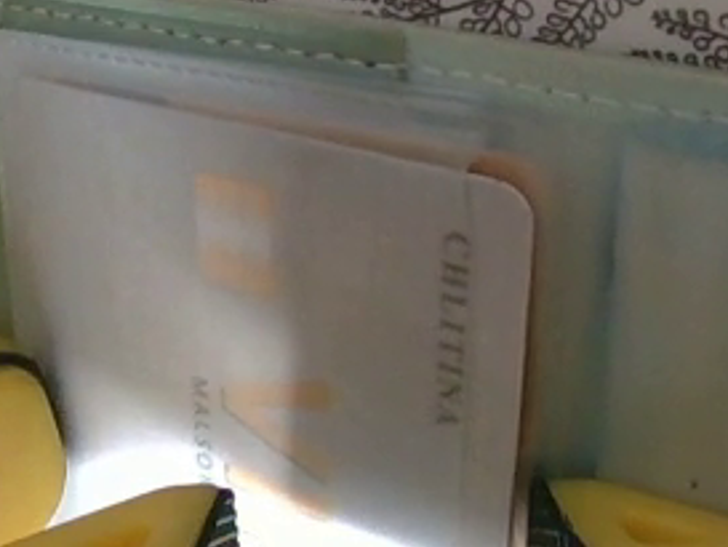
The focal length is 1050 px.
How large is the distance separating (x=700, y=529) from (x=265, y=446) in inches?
1.70

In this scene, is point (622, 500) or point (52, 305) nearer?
point (622, 500)

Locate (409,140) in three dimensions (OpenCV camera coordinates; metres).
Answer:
(0.004, -0.011, 0.085)

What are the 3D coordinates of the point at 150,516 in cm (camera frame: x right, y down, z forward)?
(-1.7, 1.9, 8.6)

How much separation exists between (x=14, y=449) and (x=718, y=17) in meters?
0.083

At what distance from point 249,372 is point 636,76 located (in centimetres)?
4.8

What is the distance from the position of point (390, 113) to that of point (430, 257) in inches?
0.49

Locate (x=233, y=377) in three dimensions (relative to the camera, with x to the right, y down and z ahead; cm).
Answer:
(-1.3, 1.0, 10.5)

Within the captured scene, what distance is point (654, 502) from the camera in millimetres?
86

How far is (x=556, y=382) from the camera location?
8.8 centimetres

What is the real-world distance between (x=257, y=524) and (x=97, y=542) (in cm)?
3.2

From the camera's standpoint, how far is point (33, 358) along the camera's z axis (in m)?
0.122

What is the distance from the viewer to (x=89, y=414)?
0.120 meters

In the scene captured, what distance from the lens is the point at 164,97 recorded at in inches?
3.80

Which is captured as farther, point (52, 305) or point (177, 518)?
point (52, 305)

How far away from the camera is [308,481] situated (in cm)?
10.5

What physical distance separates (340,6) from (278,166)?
15mm

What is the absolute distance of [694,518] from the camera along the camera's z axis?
0.273 feet

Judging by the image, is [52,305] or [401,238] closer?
[401,238]

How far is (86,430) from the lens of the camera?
12.2 cm

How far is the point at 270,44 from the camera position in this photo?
91 millimetres
